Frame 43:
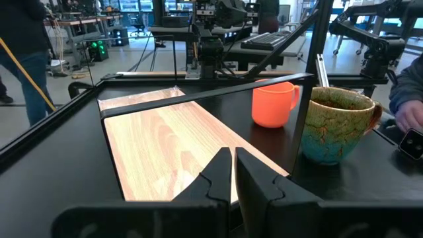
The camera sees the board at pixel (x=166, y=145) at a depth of 35.1 centimeters.
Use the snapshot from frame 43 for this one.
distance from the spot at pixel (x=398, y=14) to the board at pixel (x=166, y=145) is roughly 83.1 centimeters
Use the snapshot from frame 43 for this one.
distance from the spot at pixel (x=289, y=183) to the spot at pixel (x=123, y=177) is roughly 26.6 centimeters
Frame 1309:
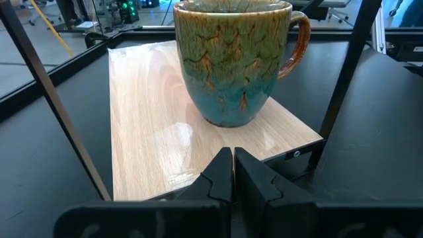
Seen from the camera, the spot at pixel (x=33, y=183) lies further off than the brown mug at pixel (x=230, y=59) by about 7.6 centimeters.
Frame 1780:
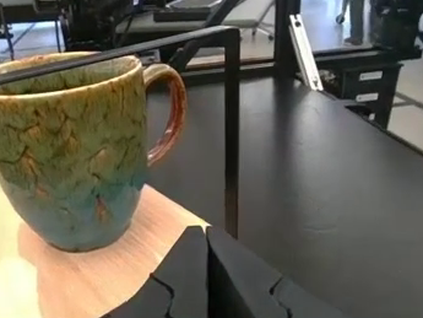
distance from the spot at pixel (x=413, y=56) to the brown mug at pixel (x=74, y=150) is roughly 83.8 centimeters
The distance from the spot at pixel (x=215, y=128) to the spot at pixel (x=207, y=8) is 52.0 centimeters.
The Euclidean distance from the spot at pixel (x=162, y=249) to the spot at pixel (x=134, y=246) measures 2.0 centimeters.
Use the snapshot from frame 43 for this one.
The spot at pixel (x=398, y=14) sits 67.3 centimeters from the camera.
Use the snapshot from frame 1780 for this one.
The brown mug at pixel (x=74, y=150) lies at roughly 20.8 centimeters from the camera.
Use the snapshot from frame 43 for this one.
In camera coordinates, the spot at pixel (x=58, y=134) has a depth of 48.3 centimeters.
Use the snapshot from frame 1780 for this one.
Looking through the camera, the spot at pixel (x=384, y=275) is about 31.0 centimeters away.
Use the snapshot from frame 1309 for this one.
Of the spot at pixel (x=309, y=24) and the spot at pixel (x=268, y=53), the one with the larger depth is the spot at pixel (x=309, y=24).
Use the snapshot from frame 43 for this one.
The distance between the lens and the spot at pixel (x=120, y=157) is 32.4 centimeters.
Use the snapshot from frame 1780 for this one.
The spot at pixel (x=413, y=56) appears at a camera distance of 86.3 centimeters.
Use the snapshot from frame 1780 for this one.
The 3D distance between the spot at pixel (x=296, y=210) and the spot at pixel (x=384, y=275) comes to 10.2 centimeters.
